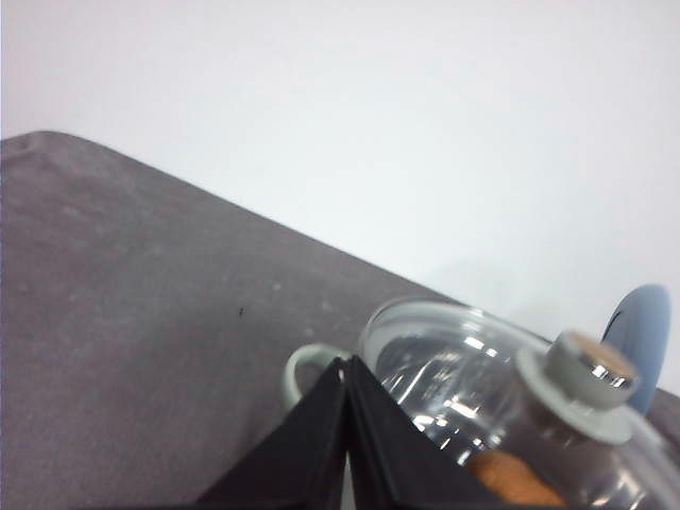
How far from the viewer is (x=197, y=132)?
2.387ft

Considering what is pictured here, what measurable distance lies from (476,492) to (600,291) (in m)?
0.878

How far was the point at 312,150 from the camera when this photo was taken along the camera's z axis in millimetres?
742

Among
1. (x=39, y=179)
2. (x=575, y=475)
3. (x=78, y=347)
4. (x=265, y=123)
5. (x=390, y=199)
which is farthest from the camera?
(x=390, y=199)

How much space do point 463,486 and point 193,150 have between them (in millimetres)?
740

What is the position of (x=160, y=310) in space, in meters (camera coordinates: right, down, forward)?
(-0.181, 0.053, 0.456)

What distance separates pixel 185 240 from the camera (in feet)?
1.962

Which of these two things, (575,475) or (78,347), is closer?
(575,475)

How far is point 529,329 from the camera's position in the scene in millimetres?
876

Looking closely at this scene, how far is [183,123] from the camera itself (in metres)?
0.722

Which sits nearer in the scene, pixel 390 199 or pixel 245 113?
pixel 245 113

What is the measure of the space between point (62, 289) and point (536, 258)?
0.687 meters

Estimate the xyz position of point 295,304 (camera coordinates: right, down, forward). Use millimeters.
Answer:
(-70, 60, 581)

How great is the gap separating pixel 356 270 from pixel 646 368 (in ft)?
1.345

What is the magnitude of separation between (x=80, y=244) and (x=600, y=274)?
780 millimetres

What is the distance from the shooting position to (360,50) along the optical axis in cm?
69.3

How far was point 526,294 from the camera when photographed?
2.779ft

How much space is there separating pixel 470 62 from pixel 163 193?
48.1 centimetres

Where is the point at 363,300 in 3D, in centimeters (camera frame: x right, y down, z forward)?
(1.4, 6.5, 67.9)

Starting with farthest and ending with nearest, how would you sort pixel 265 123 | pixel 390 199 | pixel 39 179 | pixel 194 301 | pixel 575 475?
pixel 390 199 > pixel 265 123 > pixel 39 179 > pixel 194 301 > pixel 575 475

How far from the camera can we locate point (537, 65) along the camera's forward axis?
0.705 meters

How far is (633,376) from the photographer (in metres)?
0.262

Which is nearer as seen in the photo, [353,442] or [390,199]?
[353,442]
